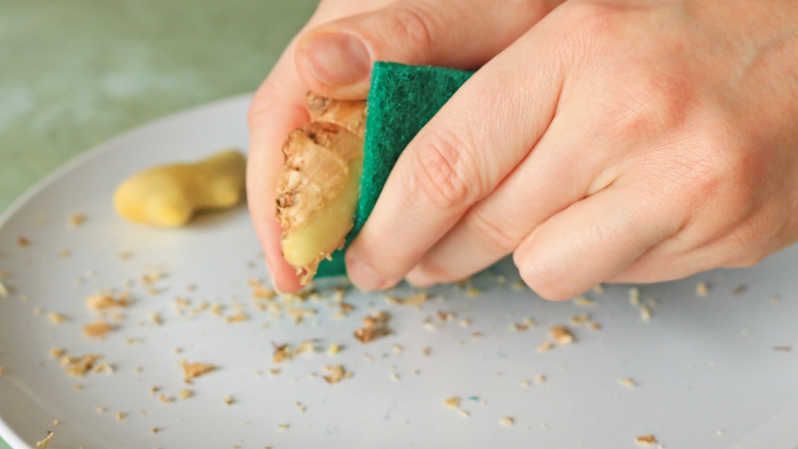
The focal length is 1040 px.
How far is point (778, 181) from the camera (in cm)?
29.3
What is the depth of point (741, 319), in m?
0.34
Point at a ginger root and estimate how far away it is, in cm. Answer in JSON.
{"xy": [320, 182], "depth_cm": 30.6}
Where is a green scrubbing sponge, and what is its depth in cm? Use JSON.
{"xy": [392, 131], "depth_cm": 30.8}
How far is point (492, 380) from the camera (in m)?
0.32
